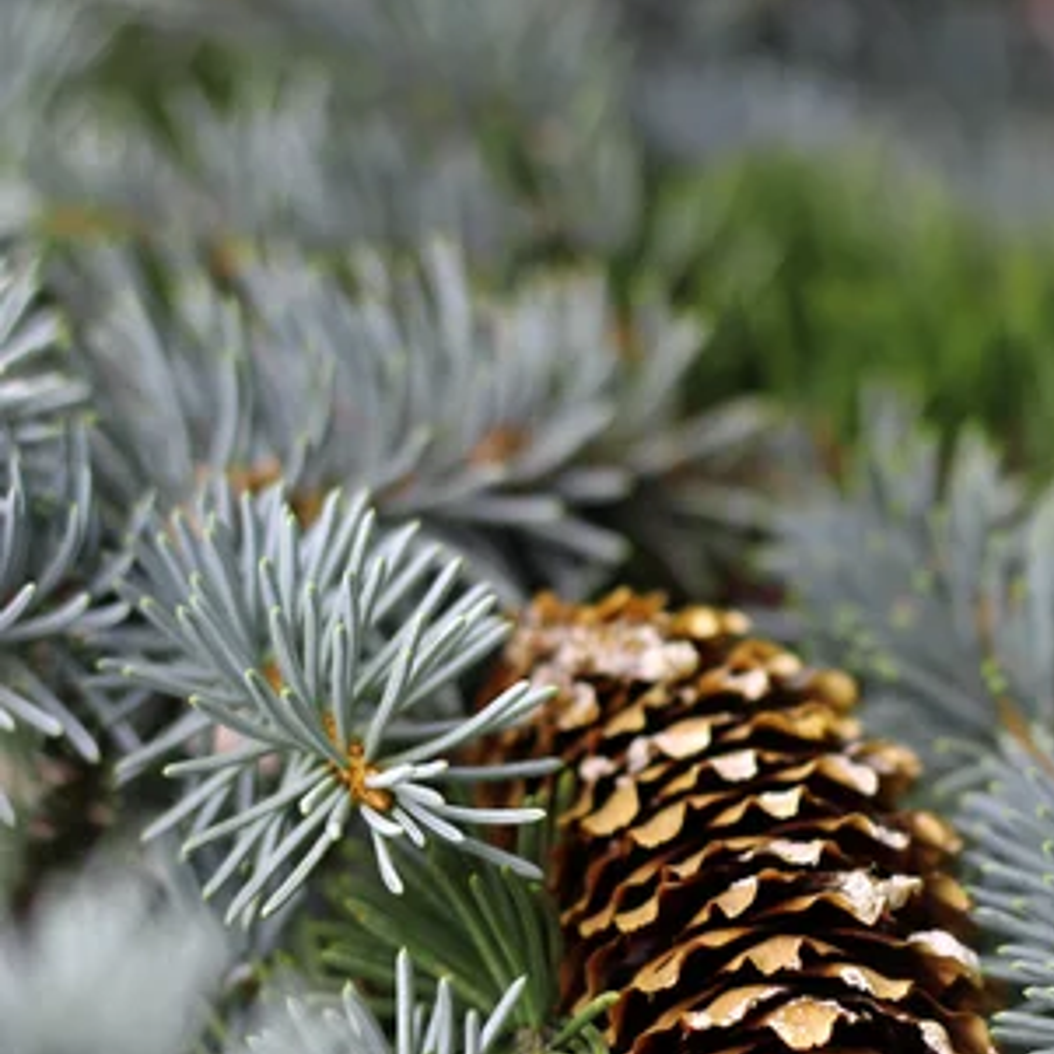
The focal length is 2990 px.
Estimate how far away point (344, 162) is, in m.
0.421
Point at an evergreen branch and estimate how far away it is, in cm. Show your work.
Pixel: (425, 404)
Endpoints: (89, 341), (754, 467)
Size in pixels = √((754 − 89)² + (467 − 341)²) = 677 px
True size ≈ 8.4 cm
Distance from the camera = focal length × true size ÷ size in pixels = 2990 × 8.4 ÷ 677 = 37.1 cm
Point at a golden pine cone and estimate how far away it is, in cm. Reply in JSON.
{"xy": [765, 940], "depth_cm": 31.0}
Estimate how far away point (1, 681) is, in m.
0.326
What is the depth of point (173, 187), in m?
0.412
